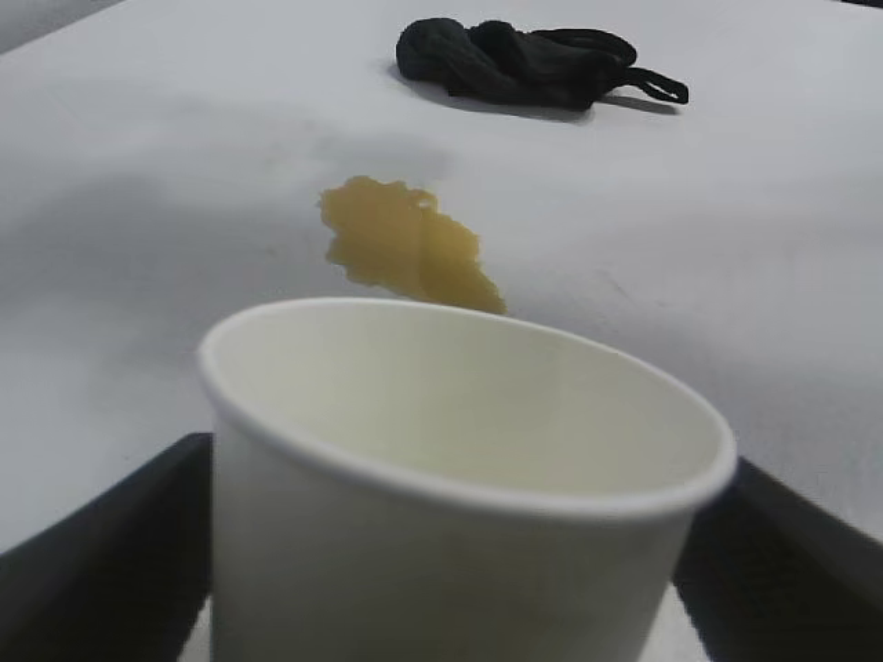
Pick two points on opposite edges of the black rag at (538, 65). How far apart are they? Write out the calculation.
Real size ≈ 13.7 cm
Edges: (396, 53), (664, 76)
Size in pixels = √((664 - 396)² + (76 - 53)²) = 269 px
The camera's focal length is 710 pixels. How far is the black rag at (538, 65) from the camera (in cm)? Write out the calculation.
Distance from the camera = focal length · real size / size in pixels = 710 · 13.7 / 269 = 36.2 cm
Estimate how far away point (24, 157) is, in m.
0.274
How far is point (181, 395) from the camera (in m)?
0.192
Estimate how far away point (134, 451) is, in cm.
17.5
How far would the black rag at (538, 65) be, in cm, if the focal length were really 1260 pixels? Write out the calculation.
Distance from the camera = focal length · real size / size in pixels = 1260 · 13.7 / 269 = 64.2 cm
